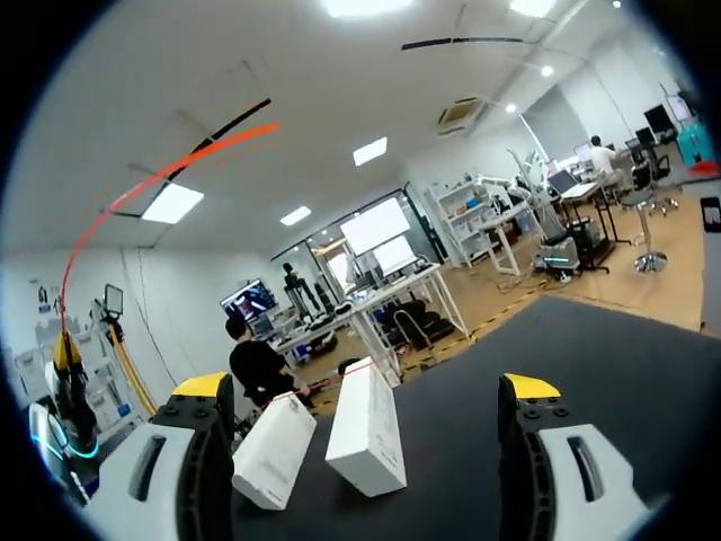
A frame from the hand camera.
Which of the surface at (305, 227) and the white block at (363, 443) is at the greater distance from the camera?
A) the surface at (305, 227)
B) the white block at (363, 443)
A
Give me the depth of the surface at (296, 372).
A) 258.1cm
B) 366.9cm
B
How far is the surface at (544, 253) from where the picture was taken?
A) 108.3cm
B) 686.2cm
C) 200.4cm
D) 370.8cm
C
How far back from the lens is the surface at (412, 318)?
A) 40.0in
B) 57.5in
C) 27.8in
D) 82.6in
B
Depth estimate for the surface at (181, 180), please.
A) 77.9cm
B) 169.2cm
B
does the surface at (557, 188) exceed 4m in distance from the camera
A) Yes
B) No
B
